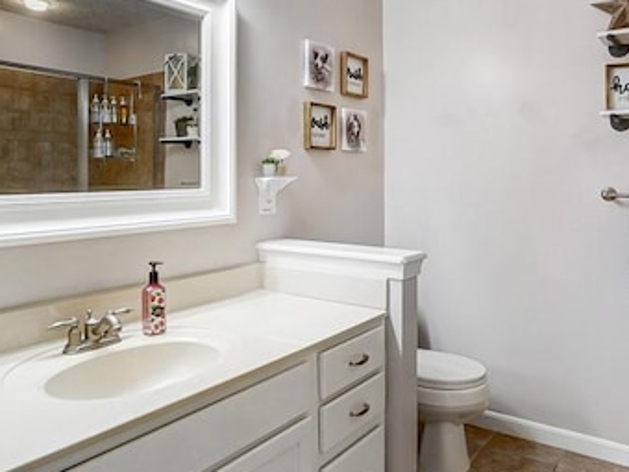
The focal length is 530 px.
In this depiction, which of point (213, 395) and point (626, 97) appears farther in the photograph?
point (626, 97)

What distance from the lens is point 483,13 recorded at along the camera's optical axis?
2501mm

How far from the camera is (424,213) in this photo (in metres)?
2.81

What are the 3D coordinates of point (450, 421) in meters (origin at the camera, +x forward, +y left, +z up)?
(2.27, -0.55, -0.74)

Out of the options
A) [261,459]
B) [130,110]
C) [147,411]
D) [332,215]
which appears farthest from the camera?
[332,215]

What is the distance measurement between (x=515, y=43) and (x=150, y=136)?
1737mm

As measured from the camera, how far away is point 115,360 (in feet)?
4.78

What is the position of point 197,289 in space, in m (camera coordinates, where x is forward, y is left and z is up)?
(1.85, 0.40, -0.18)

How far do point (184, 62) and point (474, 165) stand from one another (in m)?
1.51

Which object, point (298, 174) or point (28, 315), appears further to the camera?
point (298, 174)

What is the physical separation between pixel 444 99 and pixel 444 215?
60 centimetres

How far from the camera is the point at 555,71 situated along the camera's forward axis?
7.68ft

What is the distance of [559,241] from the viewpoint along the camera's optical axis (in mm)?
2430

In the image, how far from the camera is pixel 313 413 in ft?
4.99

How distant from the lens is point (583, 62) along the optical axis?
7.44ft

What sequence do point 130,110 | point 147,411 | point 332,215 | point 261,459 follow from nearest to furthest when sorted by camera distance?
point 147,411 < point 261,459 < point 130,110 < point 332,215

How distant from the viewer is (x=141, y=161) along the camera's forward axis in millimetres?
1723

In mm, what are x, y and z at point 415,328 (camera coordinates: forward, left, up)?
(1838, -340, -303)

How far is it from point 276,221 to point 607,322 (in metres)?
1.50

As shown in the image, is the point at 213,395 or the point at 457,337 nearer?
the point at 213,395

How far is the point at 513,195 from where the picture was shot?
252 cm

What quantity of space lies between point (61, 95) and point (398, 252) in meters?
1.15

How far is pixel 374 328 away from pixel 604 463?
140 centimetres
